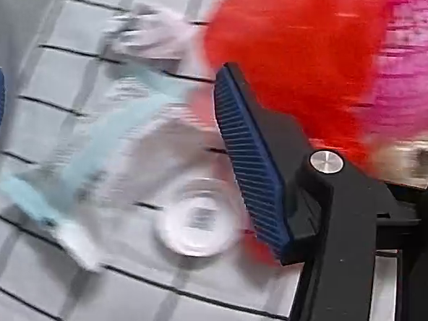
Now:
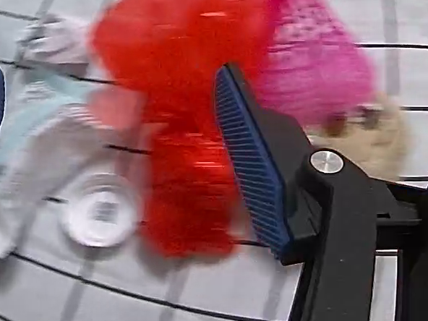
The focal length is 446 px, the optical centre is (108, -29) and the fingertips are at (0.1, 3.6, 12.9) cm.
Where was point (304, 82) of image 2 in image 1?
[419, 87]
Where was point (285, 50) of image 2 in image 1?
[397, 55]
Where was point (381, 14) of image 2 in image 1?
out of view
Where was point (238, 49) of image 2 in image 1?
[362, 52]
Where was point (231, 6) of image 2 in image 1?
[362, 8]
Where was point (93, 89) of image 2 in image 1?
[189, 87]
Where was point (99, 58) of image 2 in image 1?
[201, 55]
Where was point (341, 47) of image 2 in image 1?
out of view
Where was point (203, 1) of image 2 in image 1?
[337, 1]
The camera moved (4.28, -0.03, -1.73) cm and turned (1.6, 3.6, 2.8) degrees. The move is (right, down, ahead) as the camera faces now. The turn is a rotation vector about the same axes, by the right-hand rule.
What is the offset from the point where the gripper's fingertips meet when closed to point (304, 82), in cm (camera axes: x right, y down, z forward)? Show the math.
Match in image 1: (419, 87)
Lens distortion: too large to triangulate
Depth by eye ≈ 17.8 cm
Right of the camera ≈ 8.6 cm
Down from the camera ≈ 4.9 cm
Offset = (right, down, depth) − fingertips = (8.6, 4.9, 17.8) − (0.1, 3.6, 12.9) = (8.5, 1.3, 4.9) cm
Would closing now pinch that exact spot? no
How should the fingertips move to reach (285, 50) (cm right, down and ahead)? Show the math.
Match in image 1: (397, 55)
Lens distortion: too large to triangulate
Depth by eye ≈ 18.6 cm
Right of the camera ≈ 7.9 cm
Down from the camera ≈ 3.6 cm
Offset = (right, down, depth) − fingertips = (7.9, 3.6, 18.6) − (0.1, 3.6, 12.9) = (7.8, 0.0, 5.7) cm
Would closing now pinch that exact spot? no
